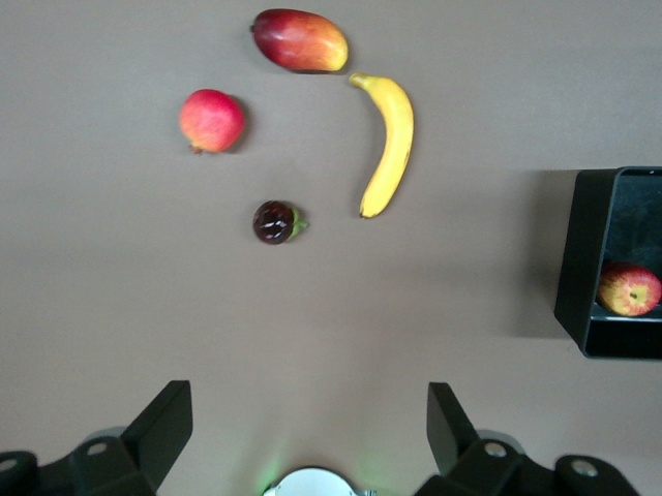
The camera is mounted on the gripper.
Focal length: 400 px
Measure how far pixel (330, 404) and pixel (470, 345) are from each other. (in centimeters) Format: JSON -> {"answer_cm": 24.8}
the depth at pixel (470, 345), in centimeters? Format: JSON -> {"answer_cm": 62.2}
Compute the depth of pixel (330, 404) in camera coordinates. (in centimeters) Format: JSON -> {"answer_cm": 66.8}
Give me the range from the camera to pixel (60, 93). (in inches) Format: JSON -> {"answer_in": 22.5}
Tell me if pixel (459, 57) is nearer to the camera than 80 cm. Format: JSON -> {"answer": true}
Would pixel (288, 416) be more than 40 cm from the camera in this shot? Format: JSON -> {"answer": true}
